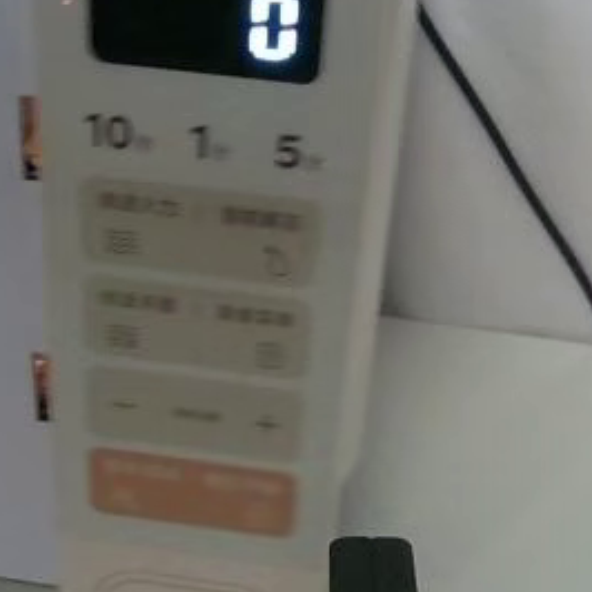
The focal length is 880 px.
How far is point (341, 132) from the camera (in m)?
0.20
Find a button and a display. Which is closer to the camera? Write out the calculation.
Button: pixel (141, 408), depth ≈ 23.4 cm
Display: pixel (161, 14), depth ≈ 19.1 cm
Depths: 19.1 < 23.4
Answer: display
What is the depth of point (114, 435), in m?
0.24
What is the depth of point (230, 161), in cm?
20.3
